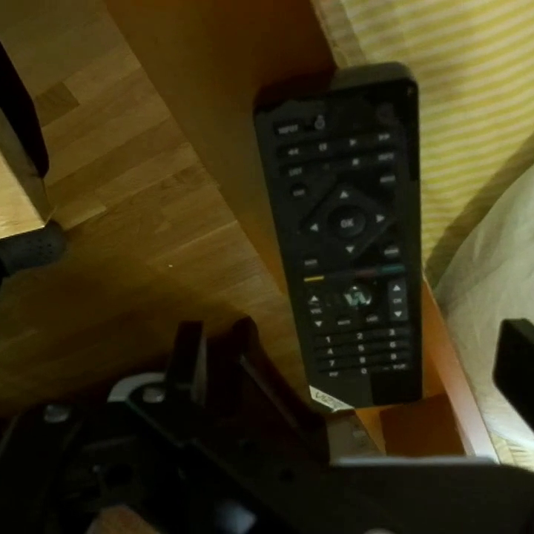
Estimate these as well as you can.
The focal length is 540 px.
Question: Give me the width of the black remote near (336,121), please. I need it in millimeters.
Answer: 54 millimeters

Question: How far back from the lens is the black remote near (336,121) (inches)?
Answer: 7.2 inches

